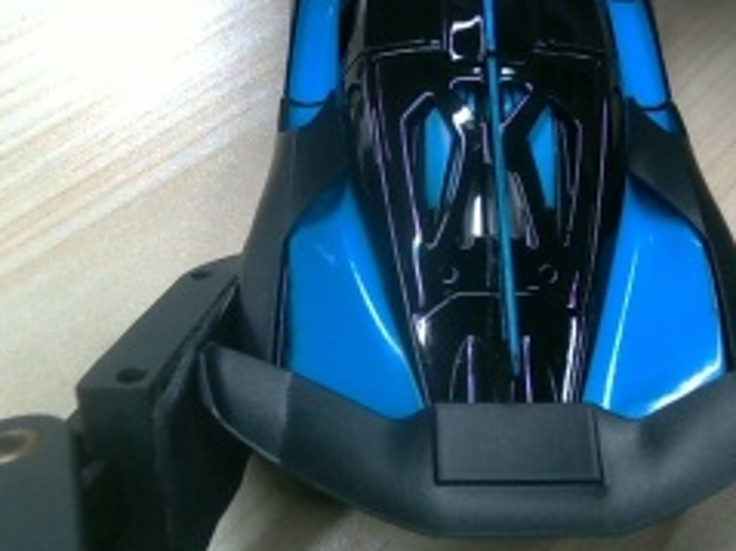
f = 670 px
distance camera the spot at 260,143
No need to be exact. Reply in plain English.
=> It's 13 cm away.
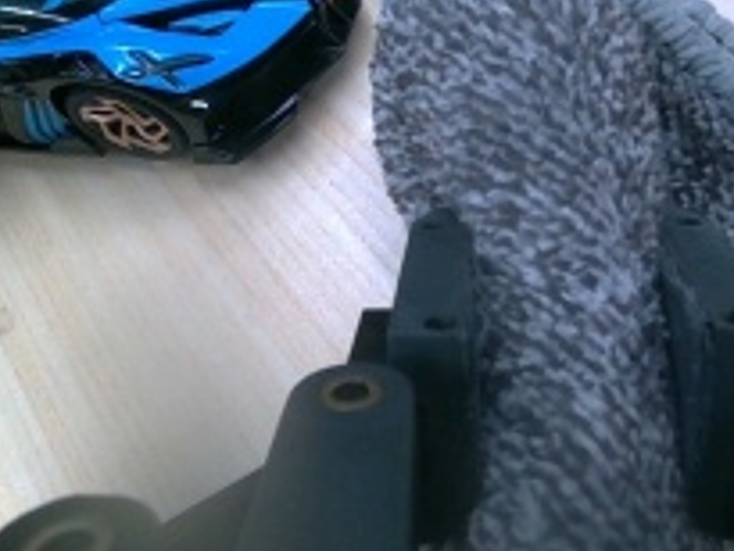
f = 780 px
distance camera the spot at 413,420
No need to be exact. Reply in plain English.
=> It's 7 cm away.
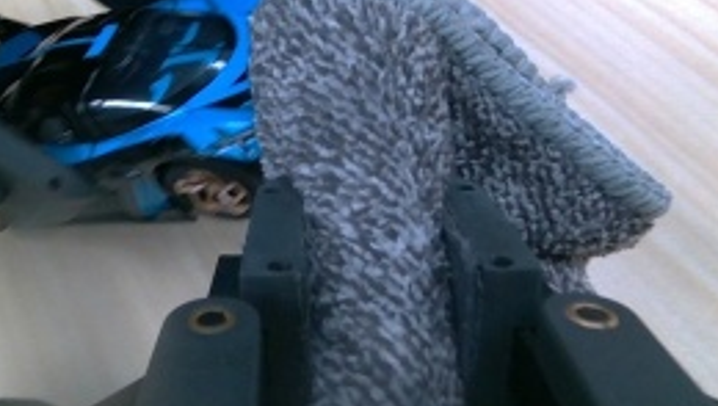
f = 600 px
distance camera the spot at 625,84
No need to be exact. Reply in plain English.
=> It's 19 cm away.
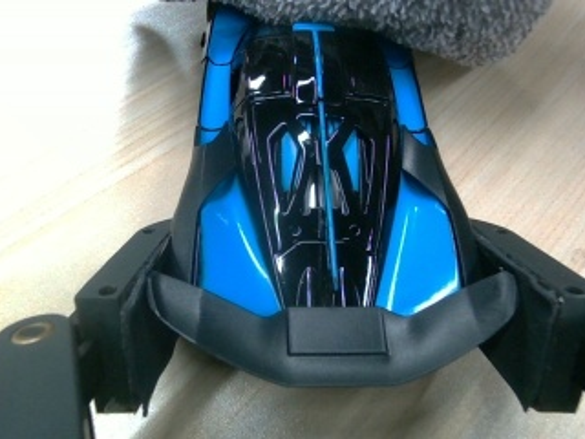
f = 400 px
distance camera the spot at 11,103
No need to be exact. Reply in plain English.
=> It's 14 cm away.
